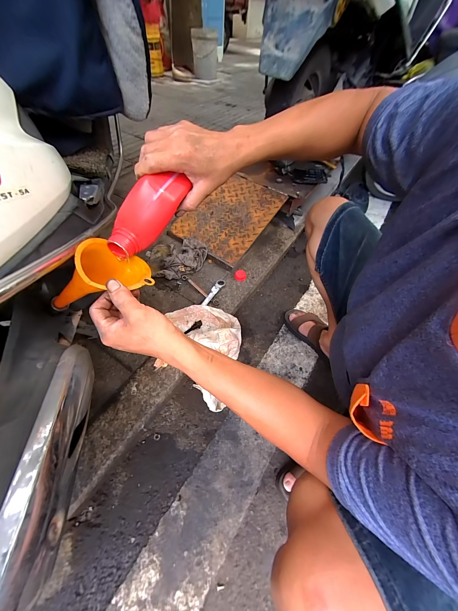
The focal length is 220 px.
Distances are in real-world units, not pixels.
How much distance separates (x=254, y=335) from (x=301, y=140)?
578 mm

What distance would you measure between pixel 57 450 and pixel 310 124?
563 millimetres

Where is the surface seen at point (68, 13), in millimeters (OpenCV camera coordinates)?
(-348, -635, 475)

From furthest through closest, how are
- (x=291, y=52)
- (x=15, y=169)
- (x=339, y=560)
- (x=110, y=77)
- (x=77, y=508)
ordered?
(x=291, y=52) → (x=110, y=77) → (x=77, y=508) → (x=15, y=169) → (x=339, y=560)

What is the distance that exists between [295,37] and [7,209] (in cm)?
92.7

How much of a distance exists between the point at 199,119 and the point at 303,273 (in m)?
1.819

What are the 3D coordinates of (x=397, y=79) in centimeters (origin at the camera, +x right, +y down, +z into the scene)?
(135.8, -182.4, 176.4)

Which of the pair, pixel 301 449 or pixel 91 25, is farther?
pixel 91 25

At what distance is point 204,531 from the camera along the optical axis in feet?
1.600

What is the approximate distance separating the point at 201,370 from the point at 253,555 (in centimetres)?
49.6

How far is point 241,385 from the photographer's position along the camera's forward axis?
29.3 centimetres

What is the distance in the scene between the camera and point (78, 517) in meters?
0.493

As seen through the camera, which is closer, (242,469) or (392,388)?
(392,388)

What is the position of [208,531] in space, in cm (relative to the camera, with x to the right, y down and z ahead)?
(-4.6, 50.5, 48.8)

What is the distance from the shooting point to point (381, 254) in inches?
11.29

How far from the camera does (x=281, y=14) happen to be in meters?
0.663

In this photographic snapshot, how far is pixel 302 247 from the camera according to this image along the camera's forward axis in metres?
1.057

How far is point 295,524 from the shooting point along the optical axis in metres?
0.241

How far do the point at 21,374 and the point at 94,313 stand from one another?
6.49 inches

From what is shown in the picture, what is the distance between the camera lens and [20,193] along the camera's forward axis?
0.780 ft

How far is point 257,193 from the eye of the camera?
98.5 centimetres

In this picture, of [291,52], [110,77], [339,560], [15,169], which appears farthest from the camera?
[291,52]

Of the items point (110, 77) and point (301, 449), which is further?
point (110, 77)
